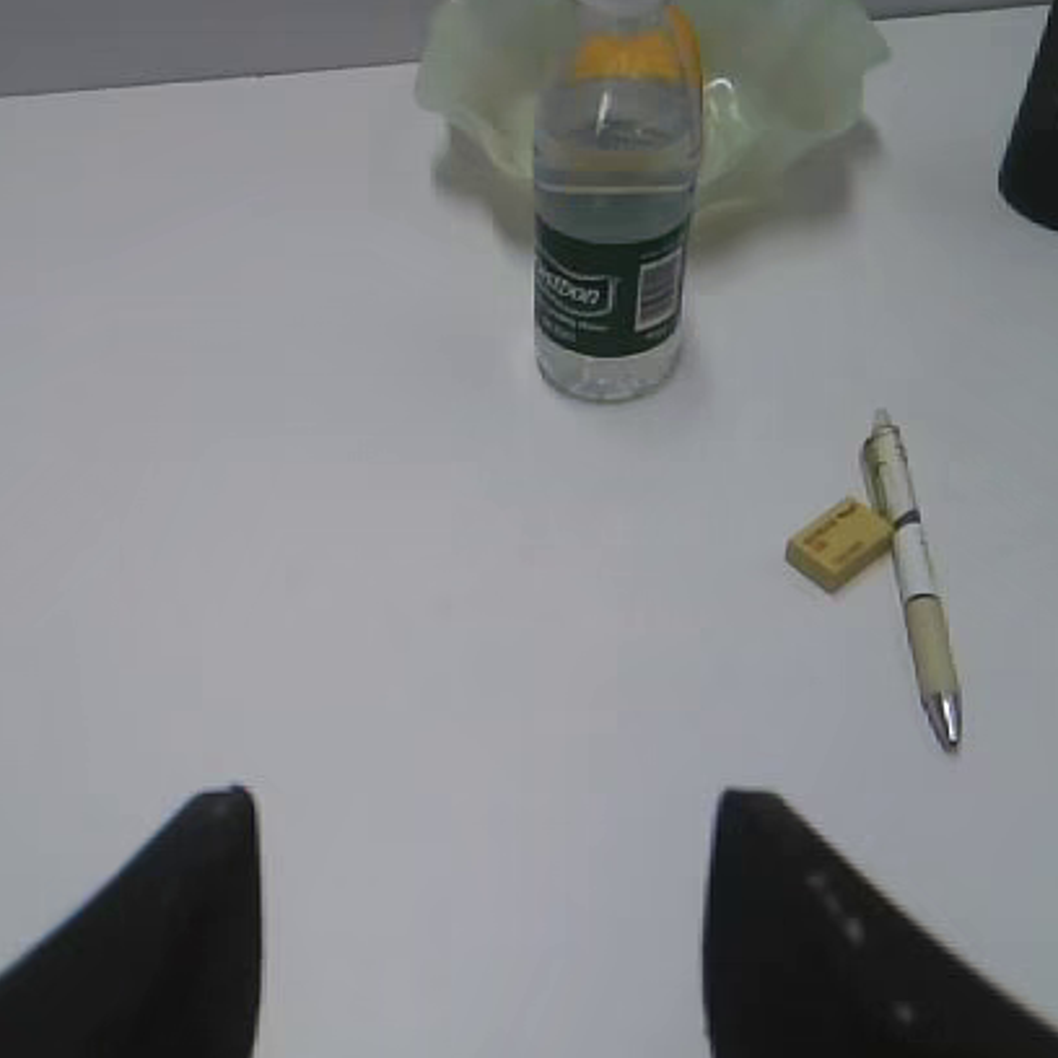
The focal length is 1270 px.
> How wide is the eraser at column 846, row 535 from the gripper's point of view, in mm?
Roughly 22 mm
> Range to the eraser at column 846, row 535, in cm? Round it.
Roughly 44 cm
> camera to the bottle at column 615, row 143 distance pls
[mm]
Roughly 432 mm
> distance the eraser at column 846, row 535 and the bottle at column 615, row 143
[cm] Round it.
Roughly 16 cm
